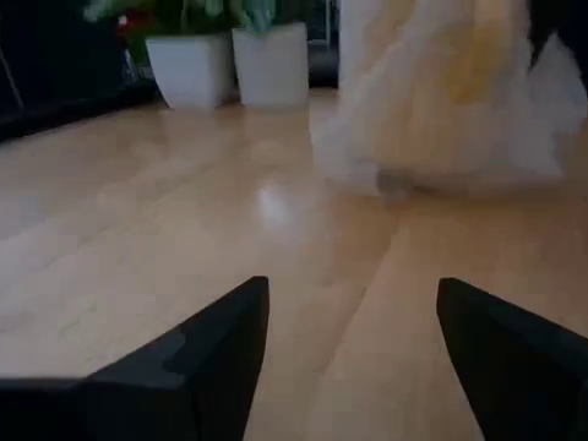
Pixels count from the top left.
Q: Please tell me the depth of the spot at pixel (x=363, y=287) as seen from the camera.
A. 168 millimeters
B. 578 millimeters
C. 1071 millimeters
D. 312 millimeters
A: A. 168 millimeters
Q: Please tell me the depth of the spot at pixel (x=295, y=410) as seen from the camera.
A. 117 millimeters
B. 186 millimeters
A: A. 117 millimeters
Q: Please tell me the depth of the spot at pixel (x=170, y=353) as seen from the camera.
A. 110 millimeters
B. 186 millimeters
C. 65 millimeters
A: C. 65 millimeters
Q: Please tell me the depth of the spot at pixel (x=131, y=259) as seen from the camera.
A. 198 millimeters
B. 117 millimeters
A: A. 198 millimeters
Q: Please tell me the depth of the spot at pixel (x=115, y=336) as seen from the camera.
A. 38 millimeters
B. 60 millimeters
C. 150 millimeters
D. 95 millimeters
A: C. 150 millimeters
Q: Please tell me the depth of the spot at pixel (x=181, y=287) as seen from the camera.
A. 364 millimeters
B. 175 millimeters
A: B. 175 millimeters
